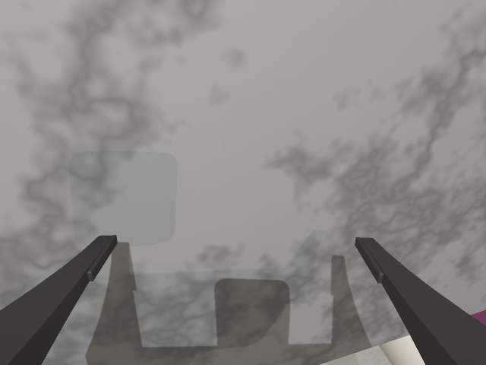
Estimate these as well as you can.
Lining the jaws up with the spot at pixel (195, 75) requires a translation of 1.6 cm to the left and 6.8 cm up.
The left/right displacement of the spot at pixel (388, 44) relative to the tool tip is 6.8 cm to the right.
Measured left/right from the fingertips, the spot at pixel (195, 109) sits 1.7 cm to the left.
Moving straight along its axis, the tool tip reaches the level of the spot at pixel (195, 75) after 1.4 cm.
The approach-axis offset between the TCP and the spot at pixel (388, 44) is 3.2 cm.
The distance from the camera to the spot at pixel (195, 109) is 14.0 cm.
